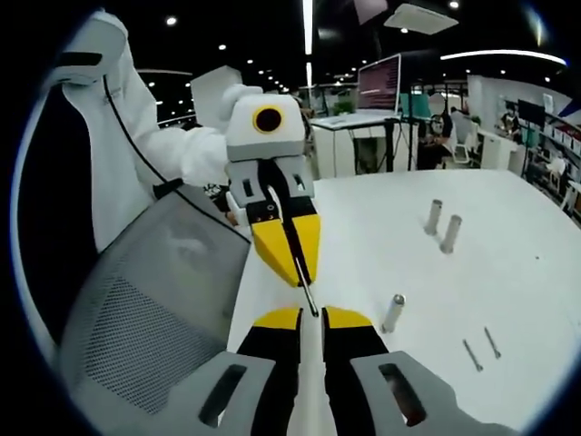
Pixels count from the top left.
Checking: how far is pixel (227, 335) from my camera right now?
Around 229 mm
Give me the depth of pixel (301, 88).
Around 4472 mm
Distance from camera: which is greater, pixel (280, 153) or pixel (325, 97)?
Pixel (325, 97)
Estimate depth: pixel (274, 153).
Around 177 mm
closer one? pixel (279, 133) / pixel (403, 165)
Pixel (279, 133)
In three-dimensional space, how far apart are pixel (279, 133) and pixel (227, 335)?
Around 271 mm
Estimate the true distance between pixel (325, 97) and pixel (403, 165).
Around 3925 mm
